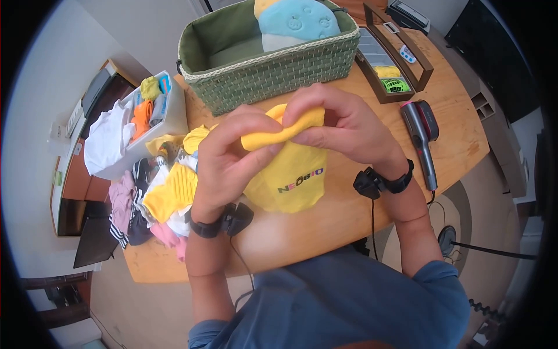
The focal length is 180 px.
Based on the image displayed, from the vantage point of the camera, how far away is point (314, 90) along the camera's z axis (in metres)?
0.13

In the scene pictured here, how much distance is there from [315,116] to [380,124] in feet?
0.23

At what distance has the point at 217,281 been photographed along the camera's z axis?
0.995 feet

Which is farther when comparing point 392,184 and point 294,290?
point 294,290

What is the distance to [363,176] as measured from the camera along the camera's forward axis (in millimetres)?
244

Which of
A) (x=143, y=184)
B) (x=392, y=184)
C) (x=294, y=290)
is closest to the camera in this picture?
(x=392, y=184)

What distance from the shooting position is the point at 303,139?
0.16 meters

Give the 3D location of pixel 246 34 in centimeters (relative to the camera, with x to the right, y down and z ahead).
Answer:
(-9.7, -46.7, 45.2)

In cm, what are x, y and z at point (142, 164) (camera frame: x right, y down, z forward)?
(-36.0, -3.0, 39.0)

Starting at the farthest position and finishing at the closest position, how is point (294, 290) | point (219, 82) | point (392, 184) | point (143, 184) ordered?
point (143, 184) → point (219, 82) → point (294, 290) → point (392, 184)

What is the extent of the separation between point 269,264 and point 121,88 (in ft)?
4.10

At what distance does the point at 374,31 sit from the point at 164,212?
830 mm

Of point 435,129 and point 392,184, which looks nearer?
point 392,184

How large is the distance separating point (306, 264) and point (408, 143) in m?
0.42

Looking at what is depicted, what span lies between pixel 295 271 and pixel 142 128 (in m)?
0.49

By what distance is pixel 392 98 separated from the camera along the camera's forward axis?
379 millimetres

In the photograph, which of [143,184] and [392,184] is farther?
[143,184]

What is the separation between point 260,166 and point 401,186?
0.21 metres

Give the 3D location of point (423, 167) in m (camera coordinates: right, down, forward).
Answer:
(0.397, -0.022, 0.357)

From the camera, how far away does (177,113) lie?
403 mm

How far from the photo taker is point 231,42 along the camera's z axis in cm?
45.7

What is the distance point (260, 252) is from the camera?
39.5 centimetres

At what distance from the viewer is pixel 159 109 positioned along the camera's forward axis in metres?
0.34
